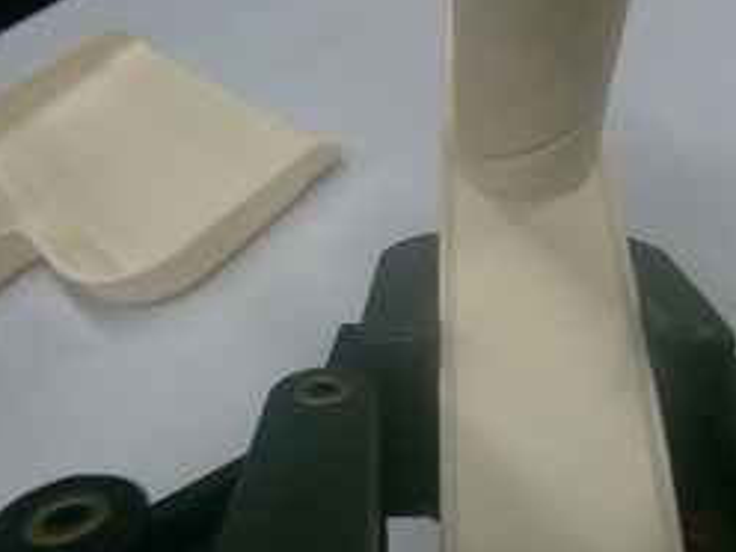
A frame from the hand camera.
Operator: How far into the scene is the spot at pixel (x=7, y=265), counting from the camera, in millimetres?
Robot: Roughly 269 mm from the viewpoint.
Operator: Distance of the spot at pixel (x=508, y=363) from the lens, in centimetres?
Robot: About 7.8 cm from the camera.
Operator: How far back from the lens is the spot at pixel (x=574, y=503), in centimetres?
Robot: Its depth is about 6.6 cm.
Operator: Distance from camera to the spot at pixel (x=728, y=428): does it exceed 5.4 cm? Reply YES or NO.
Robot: YES.
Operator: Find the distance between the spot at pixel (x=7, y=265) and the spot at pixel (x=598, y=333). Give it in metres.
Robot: Estimated: 0.251 m.
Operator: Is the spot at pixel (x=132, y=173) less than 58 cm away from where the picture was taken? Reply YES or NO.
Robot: YES.
